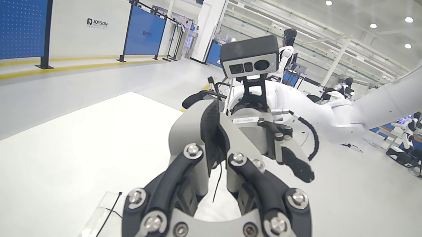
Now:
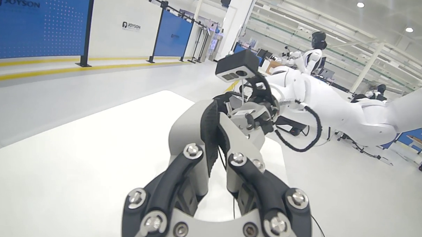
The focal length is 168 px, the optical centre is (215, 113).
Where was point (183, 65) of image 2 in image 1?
[158, 64]
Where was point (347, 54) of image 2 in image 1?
[318, 50]
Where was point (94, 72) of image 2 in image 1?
[57, 74]
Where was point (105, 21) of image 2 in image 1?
[68, 18]
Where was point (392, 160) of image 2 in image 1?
[361, 148]
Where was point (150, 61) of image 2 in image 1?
[121, 60]
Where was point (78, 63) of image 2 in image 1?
[39, 65]
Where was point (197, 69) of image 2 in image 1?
[173, 68]
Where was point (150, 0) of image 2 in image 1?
out of view
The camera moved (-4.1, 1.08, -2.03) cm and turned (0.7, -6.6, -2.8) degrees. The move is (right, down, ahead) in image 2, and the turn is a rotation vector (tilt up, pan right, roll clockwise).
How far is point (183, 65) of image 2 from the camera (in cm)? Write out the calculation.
Same point in image 1: (158, 64)
Lens distortion: small
Corrected for the turn = (158, 64) rotated by (-0.7, 6.6, 2.8) degrees = (181, 66)
Parallax in x = 181 − 183 = -2 px, too small to triangulate
Depth by eye ≈ 418.7 cm
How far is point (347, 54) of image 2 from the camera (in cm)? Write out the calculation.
Same point in image 1: (318, 50)
Lens distortion: too large to triangulate
Depth by eye ≈ 452.3 cm
